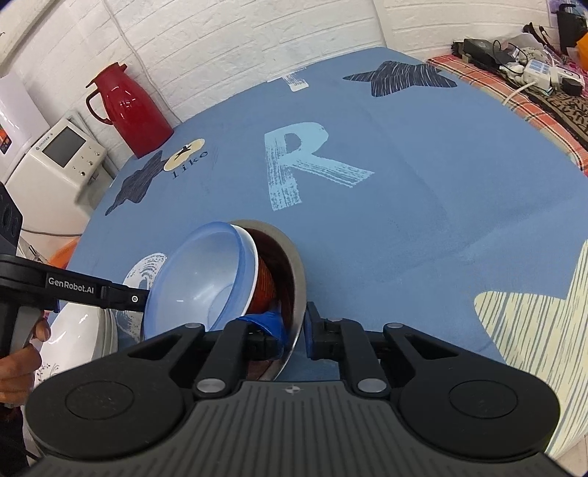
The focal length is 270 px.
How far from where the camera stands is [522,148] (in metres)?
0.219

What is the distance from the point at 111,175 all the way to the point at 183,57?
497mm

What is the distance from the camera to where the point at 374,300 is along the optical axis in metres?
0.193

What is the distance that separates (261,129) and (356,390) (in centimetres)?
46.7

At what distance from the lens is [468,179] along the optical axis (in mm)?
225

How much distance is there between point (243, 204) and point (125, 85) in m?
0.595

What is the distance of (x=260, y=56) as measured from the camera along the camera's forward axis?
0.640 m

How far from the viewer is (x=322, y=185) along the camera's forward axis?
11.64 inches

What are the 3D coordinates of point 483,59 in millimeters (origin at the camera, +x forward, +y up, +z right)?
(503, 502, 528)

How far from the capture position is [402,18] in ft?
1.833

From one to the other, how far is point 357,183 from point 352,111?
6.92 inches

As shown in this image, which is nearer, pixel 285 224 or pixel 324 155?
pixel 285 224

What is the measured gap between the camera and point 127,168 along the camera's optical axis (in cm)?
68.9

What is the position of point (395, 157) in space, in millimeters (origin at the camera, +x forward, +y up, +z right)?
(283, 92, 113)

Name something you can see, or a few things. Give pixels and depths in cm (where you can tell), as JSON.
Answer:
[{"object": "cluttered side table", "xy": [522, 70]}, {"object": "white appliance", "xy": [59, 154]}, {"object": "red thermos", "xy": [129, 110], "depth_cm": 59.1}, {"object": "blue bowl", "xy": [199, 279], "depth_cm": 18.4}]

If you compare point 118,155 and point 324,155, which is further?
point 118,155

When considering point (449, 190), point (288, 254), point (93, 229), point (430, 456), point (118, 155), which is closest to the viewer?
point (430, 456)

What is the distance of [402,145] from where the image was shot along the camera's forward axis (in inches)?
11.48
